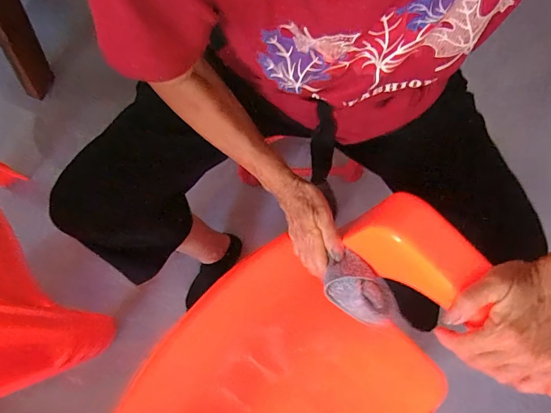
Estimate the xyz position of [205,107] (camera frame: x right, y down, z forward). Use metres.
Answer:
(-0.076, -0.108, 0.404)

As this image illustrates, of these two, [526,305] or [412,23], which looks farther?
[526,305]

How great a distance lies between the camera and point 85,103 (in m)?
1.092

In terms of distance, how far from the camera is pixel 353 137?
19.04 inches

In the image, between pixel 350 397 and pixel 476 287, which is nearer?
pixel 476 287

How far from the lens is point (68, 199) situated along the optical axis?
1.547 feet

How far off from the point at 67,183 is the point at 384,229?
0.381 meters

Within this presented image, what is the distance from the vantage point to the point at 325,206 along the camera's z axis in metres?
0.439

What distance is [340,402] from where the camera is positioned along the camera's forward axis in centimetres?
52.9

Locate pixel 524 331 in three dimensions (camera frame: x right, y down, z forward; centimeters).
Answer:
(20.4, 10.3, 30.5)

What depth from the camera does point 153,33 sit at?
0.269m

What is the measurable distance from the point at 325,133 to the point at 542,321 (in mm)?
287

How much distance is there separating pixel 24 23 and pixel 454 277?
97.8cm

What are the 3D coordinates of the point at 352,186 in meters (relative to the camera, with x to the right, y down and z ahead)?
(0.179, -0.048, 0.870)

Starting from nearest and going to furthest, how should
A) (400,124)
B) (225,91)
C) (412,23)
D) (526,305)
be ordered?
1. (412,23)
2. (526,305)
3. (225,91)
4. (400,124)

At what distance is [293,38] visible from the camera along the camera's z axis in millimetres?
294

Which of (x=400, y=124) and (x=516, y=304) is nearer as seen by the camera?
(x=516, y=304)

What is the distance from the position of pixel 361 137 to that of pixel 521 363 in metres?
0.298

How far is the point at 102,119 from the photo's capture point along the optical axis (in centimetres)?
114.9

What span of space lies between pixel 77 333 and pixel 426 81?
25.29 inches

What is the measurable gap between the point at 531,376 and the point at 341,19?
13.19 inches

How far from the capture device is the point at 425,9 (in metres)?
0.266

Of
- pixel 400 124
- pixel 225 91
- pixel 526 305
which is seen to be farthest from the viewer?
pixel 400 124
